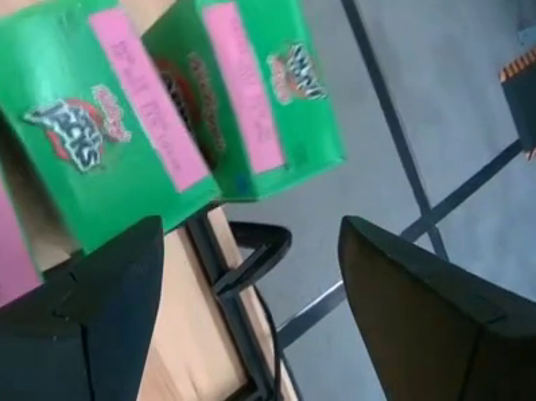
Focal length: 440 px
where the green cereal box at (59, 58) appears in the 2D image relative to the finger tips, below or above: above
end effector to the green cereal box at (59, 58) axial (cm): 1.6
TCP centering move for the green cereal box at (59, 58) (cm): left by 4.9; up by 4.2
